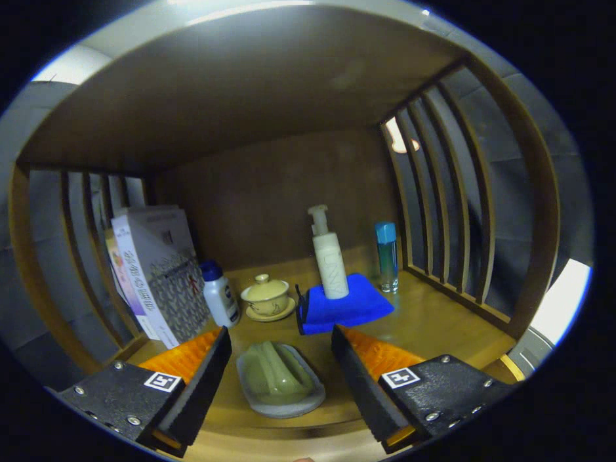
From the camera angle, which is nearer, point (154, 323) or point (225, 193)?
point (154, 323)

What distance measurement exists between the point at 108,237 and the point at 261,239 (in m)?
0.291

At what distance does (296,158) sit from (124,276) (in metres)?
0.398

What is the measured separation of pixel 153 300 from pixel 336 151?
437mm

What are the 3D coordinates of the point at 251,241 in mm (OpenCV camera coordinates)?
(-113, 25, 422)

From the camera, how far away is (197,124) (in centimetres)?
24.2

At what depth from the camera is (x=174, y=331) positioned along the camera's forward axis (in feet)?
0.767

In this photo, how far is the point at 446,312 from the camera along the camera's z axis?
24.8 cm

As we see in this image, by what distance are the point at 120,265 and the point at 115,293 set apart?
5.7 cm

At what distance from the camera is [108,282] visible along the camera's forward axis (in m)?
0.214

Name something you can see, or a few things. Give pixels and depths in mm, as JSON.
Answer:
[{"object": "soap dish", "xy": [279, 380], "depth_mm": 141}, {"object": "wooden countertop", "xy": [441, 321], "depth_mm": 230}]

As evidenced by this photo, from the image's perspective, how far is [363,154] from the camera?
0.414 metres

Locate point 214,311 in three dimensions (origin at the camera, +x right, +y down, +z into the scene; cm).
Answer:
(-14.5, 14.7, 29.6)

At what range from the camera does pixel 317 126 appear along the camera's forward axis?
0.365m

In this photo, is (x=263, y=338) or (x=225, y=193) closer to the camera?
(x=263, y=338)

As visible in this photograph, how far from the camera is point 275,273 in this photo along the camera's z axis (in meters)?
0.433

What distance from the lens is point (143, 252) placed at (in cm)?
22.1

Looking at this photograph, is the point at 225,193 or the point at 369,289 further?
the point at 225,193
